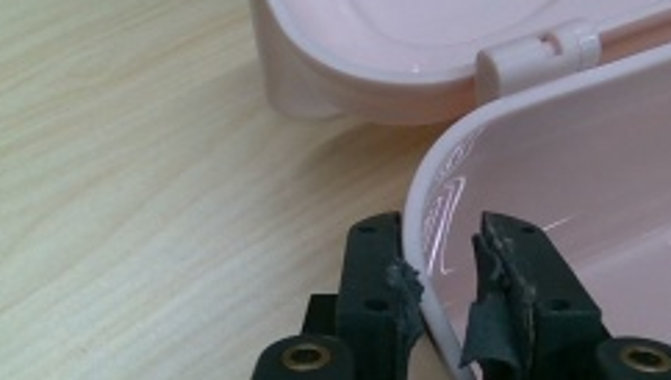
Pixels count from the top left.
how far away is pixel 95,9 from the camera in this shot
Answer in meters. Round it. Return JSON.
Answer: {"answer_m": 0.28}
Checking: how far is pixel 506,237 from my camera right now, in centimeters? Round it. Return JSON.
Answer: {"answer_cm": 10}
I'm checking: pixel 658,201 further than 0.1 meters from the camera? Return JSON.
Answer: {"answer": true}
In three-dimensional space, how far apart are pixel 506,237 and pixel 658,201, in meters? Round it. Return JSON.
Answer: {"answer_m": 0.14}
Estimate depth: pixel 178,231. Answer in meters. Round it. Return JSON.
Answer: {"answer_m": 0.23}
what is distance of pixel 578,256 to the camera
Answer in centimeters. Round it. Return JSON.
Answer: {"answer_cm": 21}
